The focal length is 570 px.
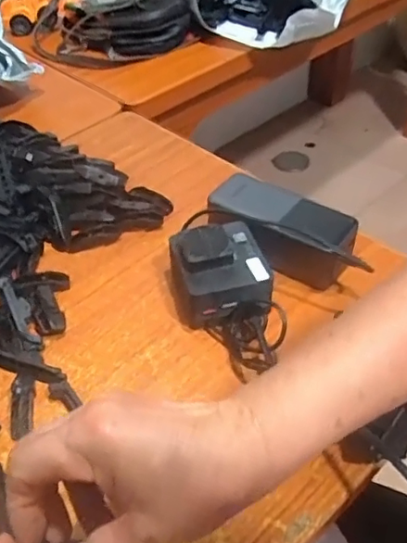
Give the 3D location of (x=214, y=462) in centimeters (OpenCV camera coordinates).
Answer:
(0.5, 8.7, 26.1)

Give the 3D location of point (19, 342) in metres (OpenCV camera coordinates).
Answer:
(-0.153, 0.059, 0.462)

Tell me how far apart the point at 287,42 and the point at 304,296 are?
1.725ft

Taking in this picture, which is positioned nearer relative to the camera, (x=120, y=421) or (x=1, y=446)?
(x=120, y=421)

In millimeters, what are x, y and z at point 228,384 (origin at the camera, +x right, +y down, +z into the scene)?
(19, 88, 450)

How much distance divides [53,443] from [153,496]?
2.06 inches

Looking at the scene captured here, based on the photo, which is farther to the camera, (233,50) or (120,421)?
(233,50)

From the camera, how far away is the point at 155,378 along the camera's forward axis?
450 mm

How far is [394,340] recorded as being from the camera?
289mm

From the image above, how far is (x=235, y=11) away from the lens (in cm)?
91.1

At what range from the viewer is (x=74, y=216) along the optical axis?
57.5cm

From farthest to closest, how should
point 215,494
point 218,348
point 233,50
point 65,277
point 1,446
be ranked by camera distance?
point 233,50 → point 65,277 → point 218,348 → point 1,446 → point 215,494

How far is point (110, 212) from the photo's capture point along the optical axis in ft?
1.89

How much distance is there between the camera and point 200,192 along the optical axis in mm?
615

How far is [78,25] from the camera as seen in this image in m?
0.88

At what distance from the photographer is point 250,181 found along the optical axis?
536 mm

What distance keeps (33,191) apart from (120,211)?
90 millimetres

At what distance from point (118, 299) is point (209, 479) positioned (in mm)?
271

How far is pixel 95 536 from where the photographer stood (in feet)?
0.89

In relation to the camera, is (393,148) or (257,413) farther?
(393,148)

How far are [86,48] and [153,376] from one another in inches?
23.73

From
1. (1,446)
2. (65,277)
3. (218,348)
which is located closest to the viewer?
(1,446)

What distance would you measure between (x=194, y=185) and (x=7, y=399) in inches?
12.03
